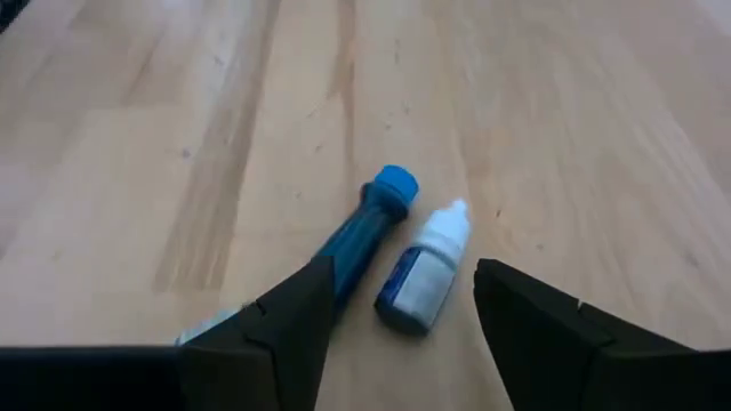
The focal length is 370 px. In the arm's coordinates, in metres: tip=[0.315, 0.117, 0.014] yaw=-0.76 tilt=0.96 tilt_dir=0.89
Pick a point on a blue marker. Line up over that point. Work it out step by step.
Blue marker: at (368, 224)
Spot straight below the gripper: (405, 283)
Error right in the image ≈ -0.013 m
Error up in the image ≈ 0.024 m
Image right, in the arm's axes = (cos(yaw), sin(yaw)) = (cos(-0.76), sin(-0.76)) = (0.725, -0.689)
Image up, in the arm's axes = (-sin(yaw), cos(yaw)) = (0.689, 0.725)
Move = error right × image right + error up × image up = -0.013 × (0.725, -0.689) + 0.024 × (0.689, 0.725) = (0.007, 0.026) m
New position = tip + move = (0.315, 0.117) + (0.007, 0.026) = (0.322, 0.143) m
Length of the move = √(0.007² + 0.026²) = 0.027 m
Lined up already (within 0.02 m)? 0.027 ≥ 0.02, so no
